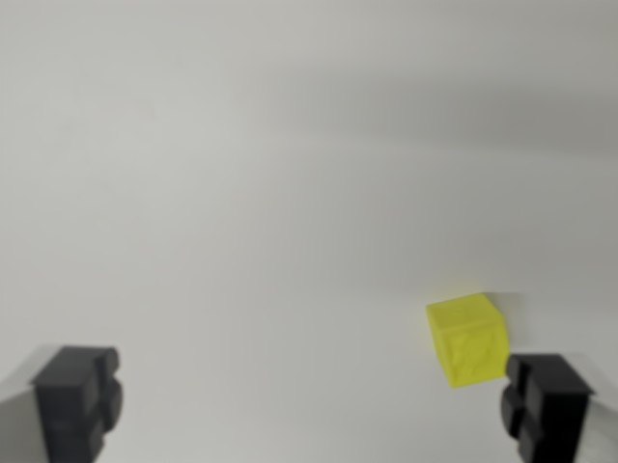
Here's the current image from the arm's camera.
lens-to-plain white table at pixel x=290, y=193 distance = 16.9 inches
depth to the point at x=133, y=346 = 18.4 inches
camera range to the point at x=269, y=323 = 18.1 inches
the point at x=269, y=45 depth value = 15.7 inches
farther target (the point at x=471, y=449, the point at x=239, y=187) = The point at x=471, y=449
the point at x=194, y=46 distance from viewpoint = 15.7 inches
